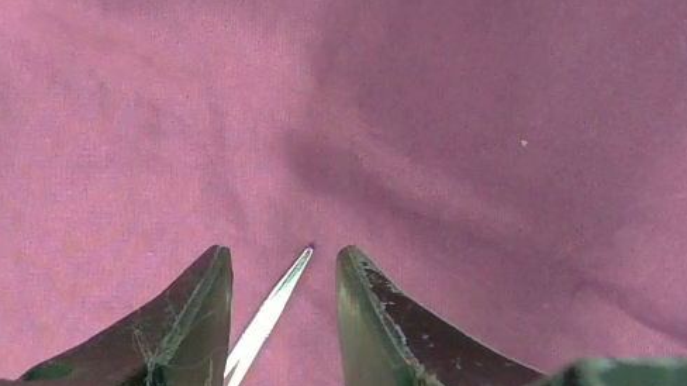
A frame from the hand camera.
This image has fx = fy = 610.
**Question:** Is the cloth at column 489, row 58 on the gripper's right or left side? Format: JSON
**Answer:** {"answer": "right"}

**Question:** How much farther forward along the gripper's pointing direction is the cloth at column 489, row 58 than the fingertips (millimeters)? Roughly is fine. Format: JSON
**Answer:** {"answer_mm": 86}

